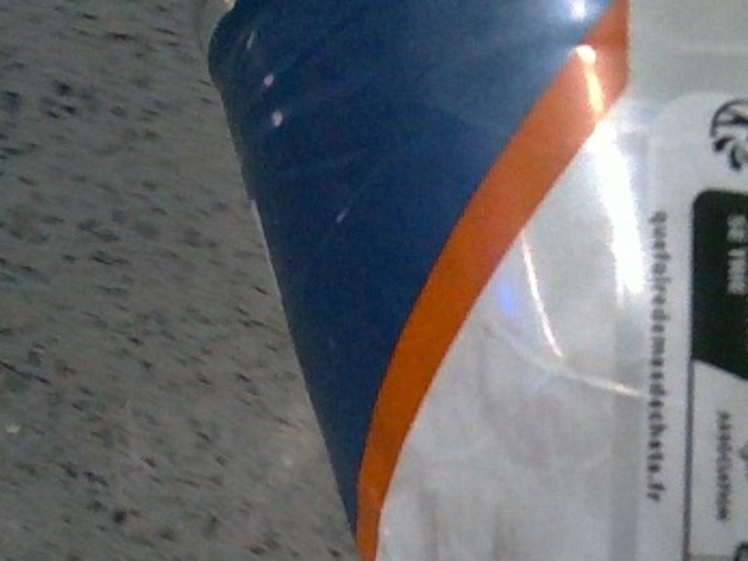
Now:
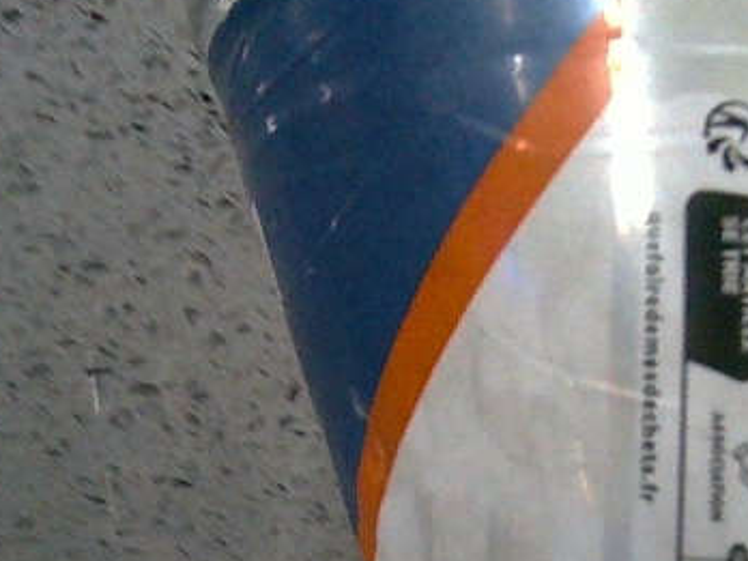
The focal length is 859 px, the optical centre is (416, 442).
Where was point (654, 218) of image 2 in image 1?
moved
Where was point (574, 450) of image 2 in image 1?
moved
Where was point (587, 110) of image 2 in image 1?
moved
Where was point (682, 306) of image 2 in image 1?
moved
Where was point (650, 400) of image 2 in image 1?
moved
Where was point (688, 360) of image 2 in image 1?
moved
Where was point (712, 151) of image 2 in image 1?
moved
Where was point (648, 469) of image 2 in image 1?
moved
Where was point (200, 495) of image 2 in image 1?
out of view
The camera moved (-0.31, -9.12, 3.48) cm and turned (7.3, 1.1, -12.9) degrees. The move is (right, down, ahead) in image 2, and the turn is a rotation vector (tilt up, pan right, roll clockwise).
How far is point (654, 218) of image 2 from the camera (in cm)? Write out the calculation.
Match in image 1: it moved, so can't triangulate
Depth by eye ≈ 6.3 cm
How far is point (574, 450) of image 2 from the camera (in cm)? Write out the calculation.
Match in image 1: it moved, so can't triangulate
Depth by eye ≈ 6.3 cm
